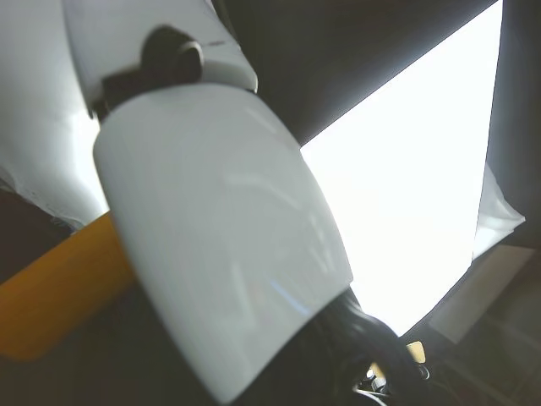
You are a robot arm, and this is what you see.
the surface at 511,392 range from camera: 1764 mm
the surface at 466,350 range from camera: 1913 mm
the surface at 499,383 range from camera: 1811 mm
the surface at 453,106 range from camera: 393 mm
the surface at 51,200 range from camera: 218 mm
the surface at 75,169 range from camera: 214 mm
